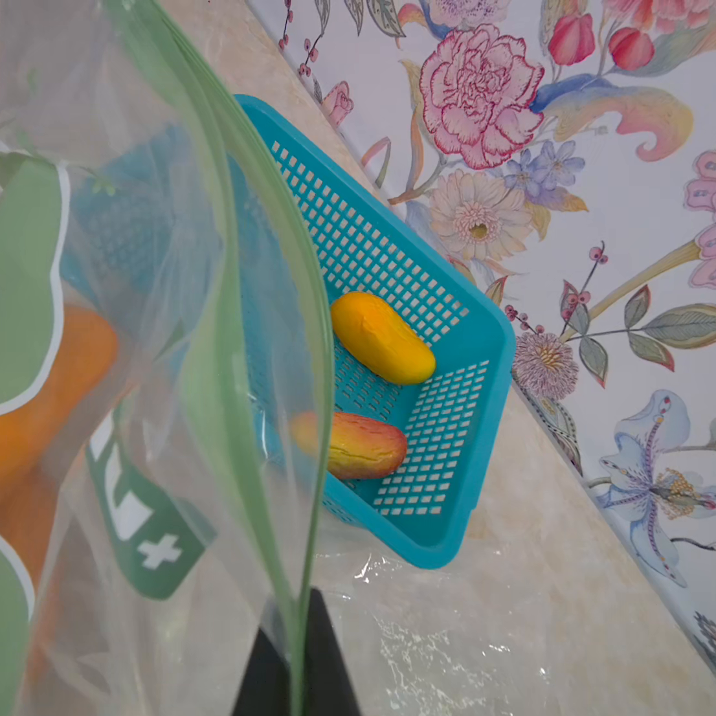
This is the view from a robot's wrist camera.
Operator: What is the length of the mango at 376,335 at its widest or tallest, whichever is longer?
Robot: 113 mm
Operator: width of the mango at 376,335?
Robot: 58 mm
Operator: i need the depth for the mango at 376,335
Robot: 428 mm
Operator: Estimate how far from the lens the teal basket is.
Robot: 349 mm
